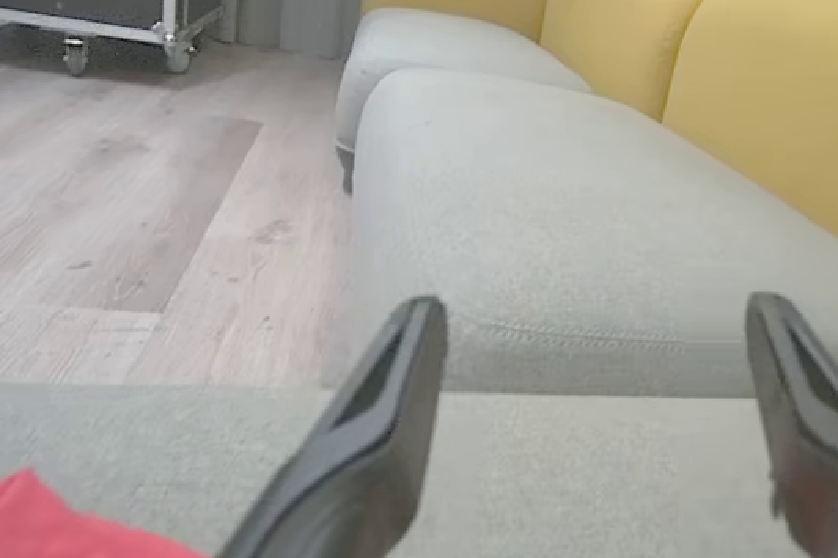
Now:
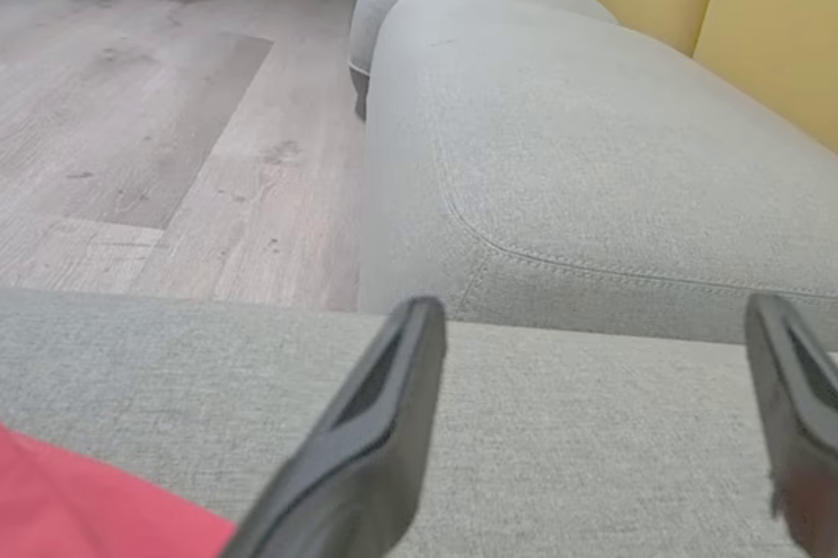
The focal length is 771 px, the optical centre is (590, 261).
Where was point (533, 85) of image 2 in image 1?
[502, 163]
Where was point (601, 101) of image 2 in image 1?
[566, 174]
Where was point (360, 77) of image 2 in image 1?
[346, 155]
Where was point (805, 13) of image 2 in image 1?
[761, 76]
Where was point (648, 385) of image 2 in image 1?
[588, 440]
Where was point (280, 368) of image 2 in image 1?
[268, 442]
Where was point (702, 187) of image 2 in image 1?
[657, 252]
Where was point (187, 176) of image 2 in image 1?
[183, 260]
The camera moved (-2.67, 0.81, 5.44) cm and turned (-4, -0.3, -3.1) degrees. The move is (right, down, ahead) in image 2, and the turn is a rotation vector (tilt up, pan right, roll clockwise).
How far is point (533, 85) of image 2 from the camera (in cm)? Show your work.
Same point in image 1: (502, 163)
Lens distortion: small
With the camera's turn undone = (502, 163) rotated by (4, 0.3, 3.1) degrees = (512, 103)
Shift in x = 512 - 533 = -21 px
Pixels from centre = 512 - 590 = -78 px
Depth = (focal length * move right - pixels from centre * move ahead) / shift = (771 * (-2.67) - (-78) * 5.44) / (-21) = (-2058.57 - (-424.32)) / (-21) = -1634.25 / (-21) = 77.8 cm
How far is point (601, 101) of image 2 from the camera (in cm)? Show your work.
Same point in image 1: (566, 174)
Lens distortion: small
With the camera's turn undone = (566, 174) rotated by (4, 0.3, 3.1) degrees = (576, 118)
Shift in x = 576 - 601 = -25 px
Pixels from centre = 576 - 590 = -14 px
Depth = (focal length * move right - pixels from centre * move ahead) / shift = (771 * (-2.67) - (-14) * 5.44) / (-25) = (-2058.57 - (-76.16)) / (-25) = -1982.41 / (-25) = 79.3 cm
